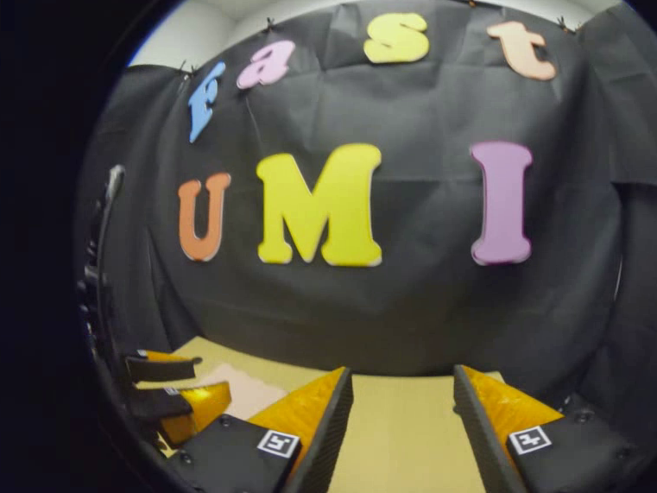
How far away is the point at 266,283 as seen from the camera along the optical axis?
0.842 metres

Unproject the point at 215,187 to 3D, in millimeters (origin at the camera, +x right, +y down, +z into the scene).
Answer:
(-398, -231, 907)

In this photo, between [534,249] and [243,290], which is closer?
[534,249]

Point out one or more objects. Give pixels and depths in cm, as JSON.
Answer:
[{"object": "suitcase", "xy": [243, 390], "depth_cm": 71.0}]

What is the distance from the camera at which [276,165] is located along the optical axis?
0.792 meters

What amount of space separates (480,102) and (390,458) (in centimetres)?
98.9

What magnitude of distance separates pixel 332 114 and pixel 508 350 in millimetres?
903

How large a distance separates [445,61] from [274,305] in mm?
956

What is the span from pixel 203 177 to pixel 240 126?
24.0 cm

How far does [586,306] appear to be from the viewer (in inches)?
21.33

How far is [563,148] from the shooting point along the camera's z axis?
530 mm

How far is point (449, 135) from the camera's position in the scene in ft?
2.016

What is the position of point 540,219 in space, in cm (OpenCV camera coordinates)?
(52.8, -9.3, 57.4)

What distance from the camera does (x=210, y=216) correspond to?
3.038ft

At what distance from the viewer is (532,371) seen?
2.004 ft

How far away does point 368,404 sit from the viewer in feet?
2.061

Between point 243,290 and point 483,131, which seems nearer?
point 483,131
